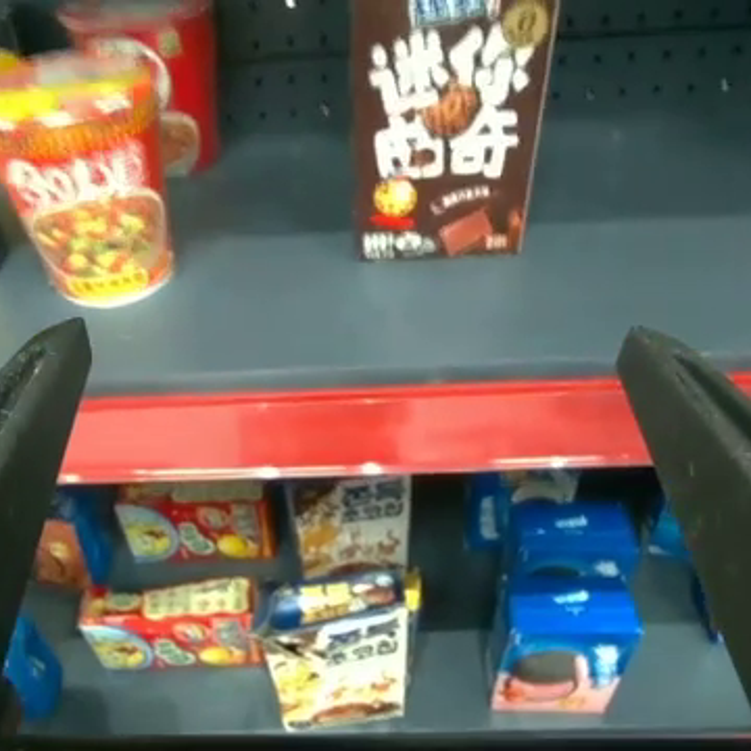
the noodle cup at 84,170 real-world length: 5.0 in.
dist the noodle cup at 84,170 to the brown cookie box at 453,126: 6.8 in.
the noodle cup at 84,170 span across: 3.0 in.
